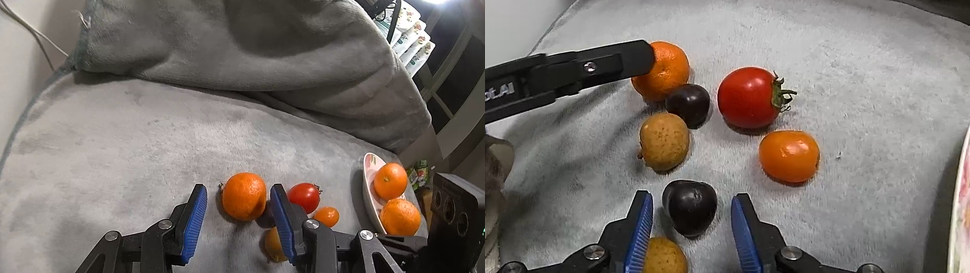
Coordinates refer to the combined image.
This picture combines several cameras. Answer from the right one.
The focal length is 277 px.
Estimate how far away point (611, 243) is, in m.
0.084
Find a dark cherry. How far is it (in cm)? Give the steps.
Location: (689, 212)
Edge pixels: (662, 204), (715, 213)
Span in the image = √((715 - 662)² + (213 - 204)²) = 54 px
Physical span ≈ 2.4 cm
Depth = focal length × physical span / span in the image = 277 × 2.4 / 54 = 12.3 cm
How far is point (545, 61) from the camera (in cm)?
9.4
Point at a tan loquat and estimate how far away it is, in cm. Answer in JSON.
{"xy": [661, 267], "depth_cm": 10.2}
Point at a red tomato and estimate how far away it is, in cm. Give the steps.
Location: (749, 102)
Edge pixels: (721, 83), (779, 112)
Span in the image = √((779 - 721)² + (112 - 83)²) = 65 px
Physical span ≈ 3.2 cm
Depth = focal length × physical span / span in the image = 277 × 3.2 / 65 = 13.6 cm
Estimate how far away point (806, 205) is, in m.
0.114
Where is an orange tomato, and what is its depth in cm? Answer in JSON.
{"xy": [789, 156], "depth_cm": 11.2}
